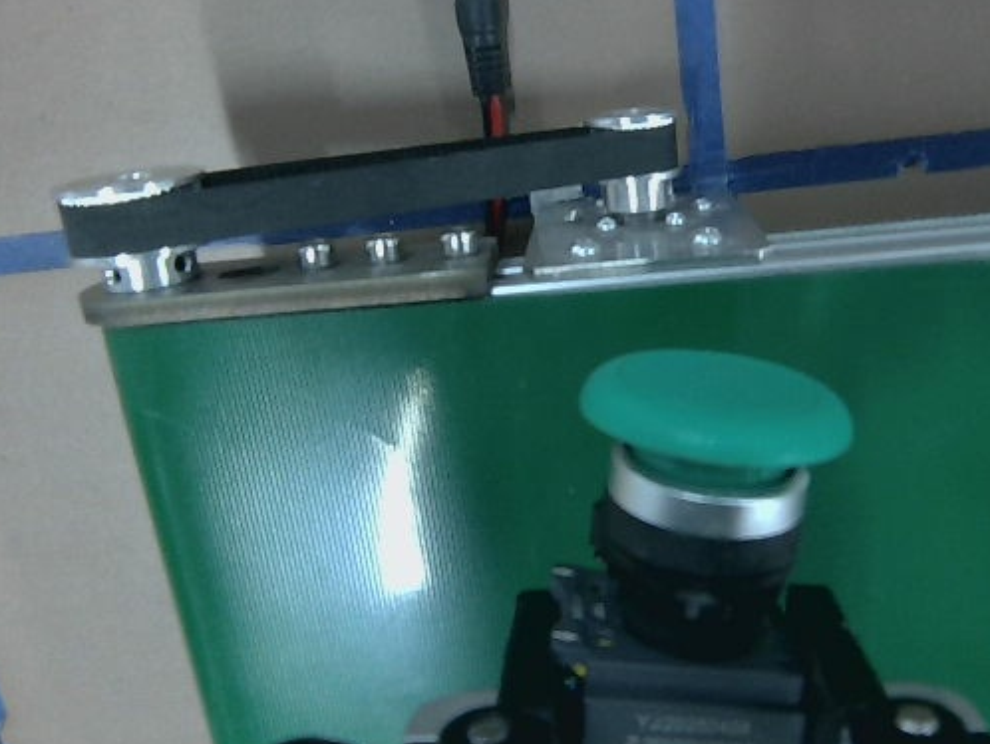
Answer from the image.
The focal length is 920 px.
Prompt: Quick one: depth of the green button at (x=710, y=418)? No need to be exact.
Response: 5 inches

